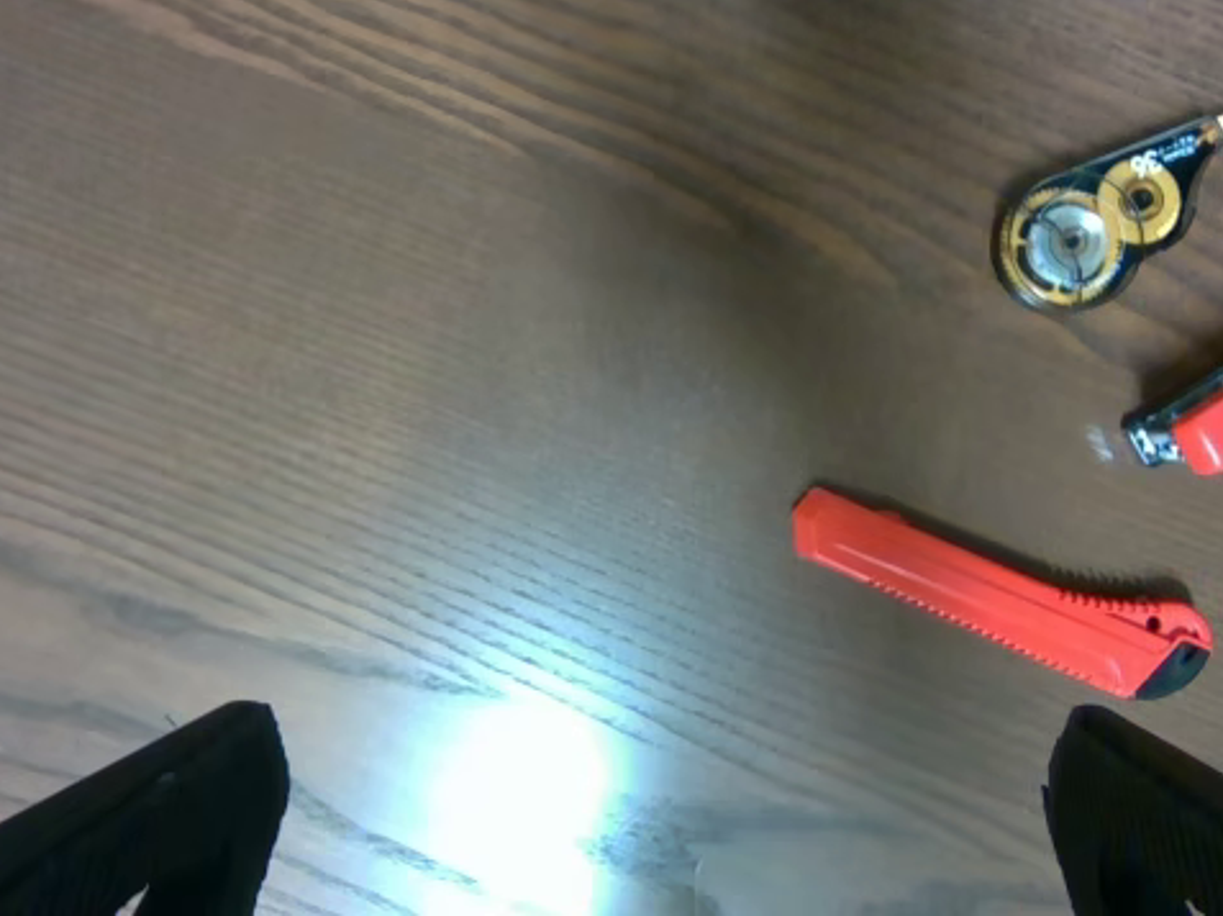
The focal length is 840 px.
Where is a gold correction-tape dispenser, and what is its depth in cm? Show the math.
Pixel: (1106, 211)
Edge pixels: (1105, 157), (1145, 257)
Span in the image = √((1145 − 1105)² + (257 − 157)²) = 108 px
True span ≈ 3.7 cm
Depth = focal length × true span / span in the image = 840 × 3.7 / 108 = 28.8 cm
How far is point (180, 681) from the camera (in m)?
0.29
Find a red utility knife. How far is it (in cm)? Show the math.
Pixel: (1129, 645)
Edge pixels: (796, 538), (1204, 666)
Span in the image = √((1204 − 796)² + (666 − 538)²) = 428 px
True span ≈ 14.5 cm
Depth = focal length × true span / span in the image = 840 × 14.5 / 428 = 28.5 cm
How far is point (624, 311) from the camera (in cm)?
29.3
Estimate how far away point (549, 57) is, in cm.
29.1
